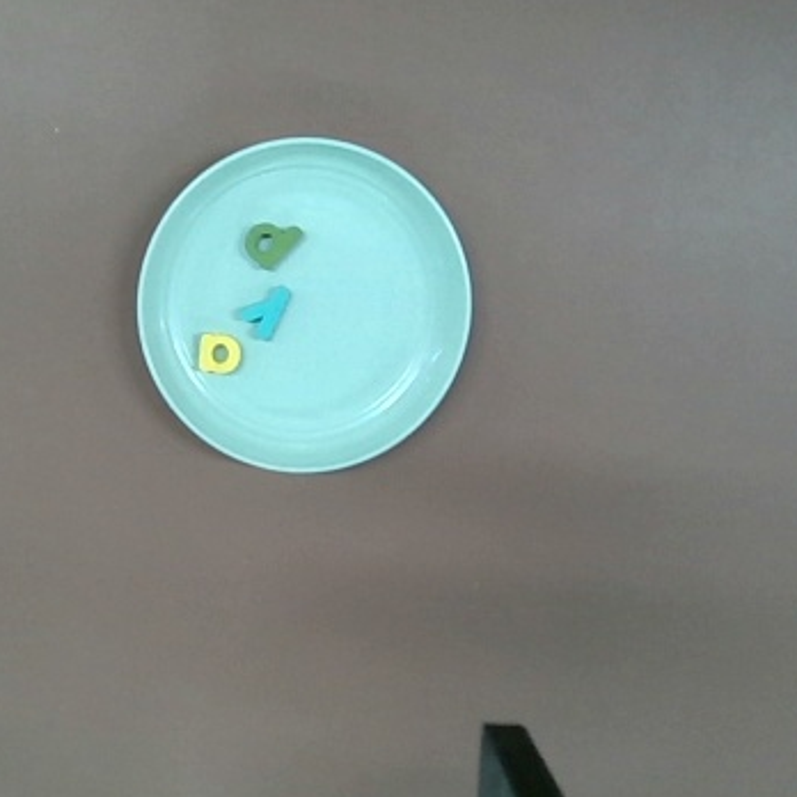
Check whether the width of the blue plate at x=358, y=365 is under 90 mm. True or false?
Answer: false
